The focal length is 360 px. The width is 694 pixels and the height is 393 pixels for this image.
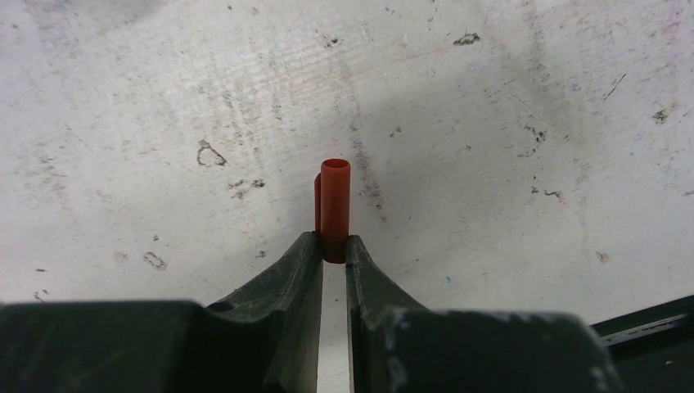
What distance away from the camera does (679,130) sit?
0.524ft

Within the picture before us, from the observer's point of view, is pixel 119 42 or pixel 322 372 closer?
pixel 119 42

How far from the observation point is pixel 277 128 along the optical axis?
156 millimetres

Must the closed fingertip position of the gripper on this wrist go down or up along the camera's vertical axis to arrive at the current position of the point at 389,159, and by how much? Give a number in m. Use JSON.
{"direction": "up", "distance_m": 0.036}

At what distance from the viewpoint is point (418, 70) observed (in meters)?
0.151

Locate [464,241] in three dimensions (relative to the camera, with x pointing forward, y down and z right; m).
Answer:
(0.171, 0.019, 0.058)

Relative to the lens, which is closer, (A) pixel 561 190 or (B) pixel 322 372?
(A) pixel 561 190

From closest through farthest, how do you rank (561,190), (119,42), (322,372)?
1. (119,42)
2. (561,190)
3. (322,372)

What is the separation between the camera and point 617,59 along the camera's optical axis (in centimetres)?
15.1

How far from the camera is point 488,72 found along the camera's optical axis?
152mm

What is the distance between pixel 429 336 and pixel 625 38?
0.181m

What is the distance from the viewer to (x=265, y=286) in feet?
0.286

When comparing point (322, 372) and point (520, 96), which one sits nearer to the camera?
point (520, 96)

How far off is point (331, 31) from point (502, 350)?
5.64 inches

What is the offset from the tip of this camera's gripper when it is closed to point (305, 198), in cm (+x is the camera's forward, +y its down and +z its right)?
(1.5, -1.8, -1.3)

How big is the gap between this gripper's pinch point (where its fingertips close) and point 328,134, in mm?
47

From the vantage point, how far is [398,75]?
0.496 feet

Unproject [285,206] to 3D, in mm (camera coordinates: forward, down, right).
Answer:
(165, 3, -28)

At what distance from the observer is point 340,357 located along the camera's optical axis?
187 mm

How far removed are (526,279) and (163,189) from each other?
18.1cm

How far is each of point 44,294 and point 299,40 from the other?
0.175 meters

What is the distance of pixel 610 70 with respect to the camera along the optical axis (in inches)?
6.00

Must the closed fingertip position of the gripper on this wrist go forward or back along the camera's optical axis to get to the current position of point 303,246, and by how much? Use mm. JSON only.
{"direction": "back", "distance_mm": 28}

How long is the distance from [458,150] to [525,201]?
4.2 cm

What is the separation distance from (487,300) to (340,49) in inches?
5.51

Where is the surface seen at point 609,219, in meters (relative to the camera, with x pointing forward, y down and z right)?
(0.170, 0.009, 0.128)

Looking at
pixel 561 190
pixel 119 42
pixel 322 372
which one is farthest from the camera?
pixel 322 372
